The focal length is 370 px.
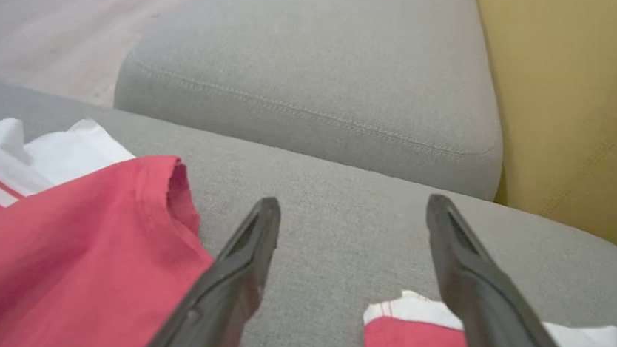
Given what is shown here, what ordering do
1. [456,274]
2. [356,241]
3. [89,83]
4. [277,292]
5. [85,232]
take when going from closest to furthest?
[456,274], [85,232], [277,292], [356,241], [89,83]

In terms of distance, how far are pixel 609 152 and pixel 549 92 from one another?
138 mm

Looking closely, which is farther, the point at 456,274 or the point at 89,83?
the point at 89,83

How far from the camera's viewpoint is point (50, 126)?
342 mm

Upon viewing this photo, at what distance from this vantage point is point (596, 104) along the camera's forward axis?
1.249 ft

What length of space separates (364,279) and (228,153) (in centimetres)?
16.8

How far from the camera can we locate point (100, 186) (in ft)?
0.759

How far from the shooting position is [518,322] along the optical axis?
6.3 centimetres

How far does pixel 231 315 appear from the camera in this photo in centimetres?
7.6

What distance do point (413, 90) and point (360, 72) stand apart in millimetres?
78

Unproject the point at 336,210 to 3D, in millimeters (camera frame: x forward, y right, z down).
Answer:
(305, 24, 31)

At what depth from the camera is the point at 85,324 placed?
178 mm

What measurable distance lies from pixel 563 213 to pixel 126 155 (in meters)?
0.497

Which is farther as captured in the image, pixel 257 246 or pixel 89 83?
pixel 89 83

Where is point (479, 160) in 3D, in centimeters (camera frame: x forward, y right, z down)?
(46.9, 22.9, -1.7)

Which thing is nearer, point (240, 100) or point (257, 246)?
point (257, 246)

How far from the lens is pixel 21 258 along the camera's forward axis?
195 mm

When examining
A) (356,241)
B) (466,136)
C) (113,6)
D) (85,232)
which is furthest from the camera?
(113,6)

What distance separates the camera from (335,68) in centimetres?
50.6

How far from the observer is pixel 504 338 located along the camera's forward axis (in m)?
0.061

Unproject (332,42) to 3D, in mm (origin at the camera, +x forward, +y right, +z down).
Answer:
(542, 36, -194)

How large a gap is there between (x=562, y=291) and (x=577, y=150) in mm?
208

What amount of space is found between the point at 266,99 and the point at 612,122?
1.329 feet
